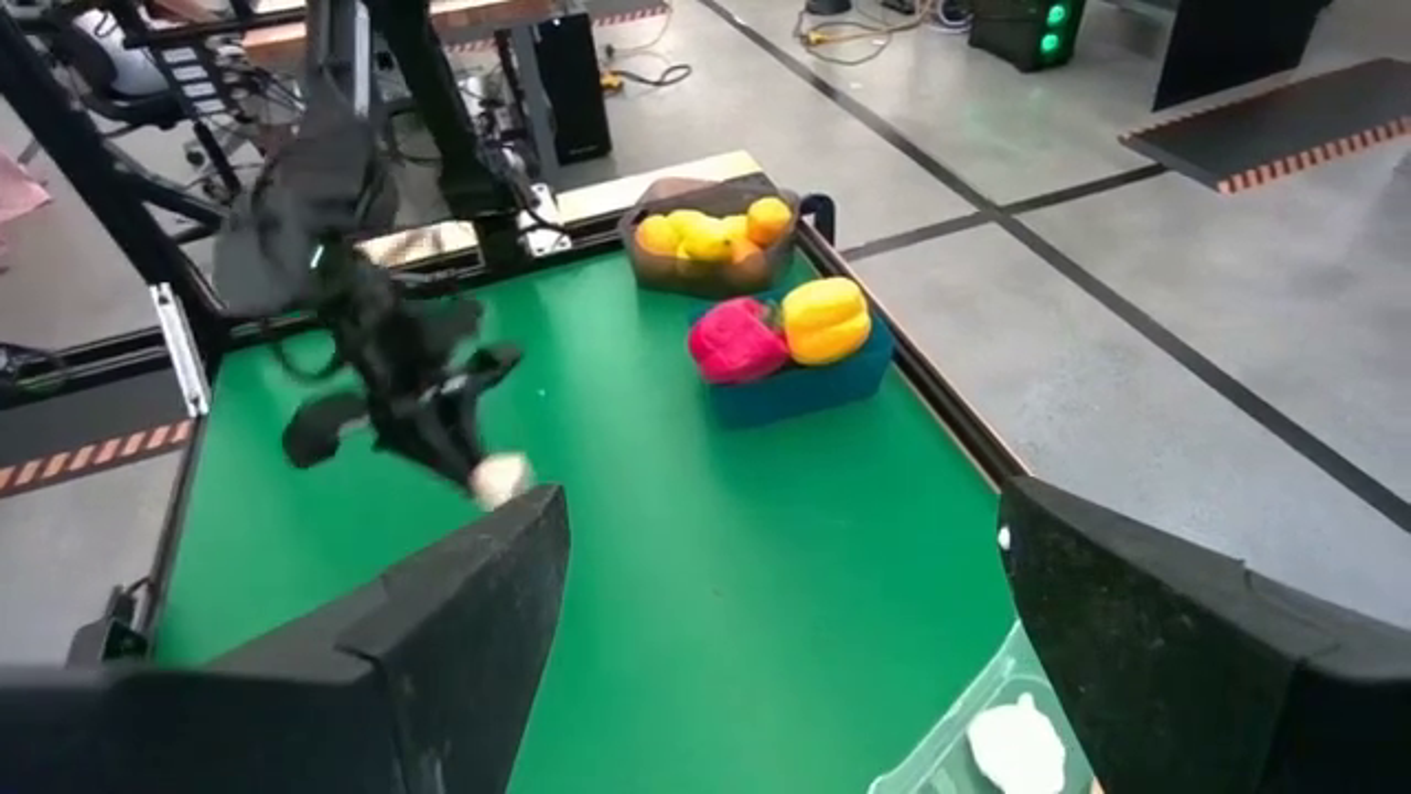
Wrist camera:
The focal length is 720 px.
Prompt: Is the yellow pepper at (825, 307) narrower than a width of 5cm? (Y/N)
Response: N.

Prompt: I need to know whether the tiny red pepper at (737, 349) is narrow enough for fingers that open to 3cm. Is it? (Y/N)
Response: N.

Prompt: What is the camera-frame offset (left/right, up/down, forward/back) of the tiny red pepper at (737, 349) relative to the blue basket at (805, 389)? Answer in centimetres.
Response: Left 6.8cm, up 3.5cm, back 5.1cm.

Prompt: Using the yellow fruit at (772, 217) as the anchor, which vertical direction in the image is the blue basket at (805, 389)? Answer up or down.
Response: Down.

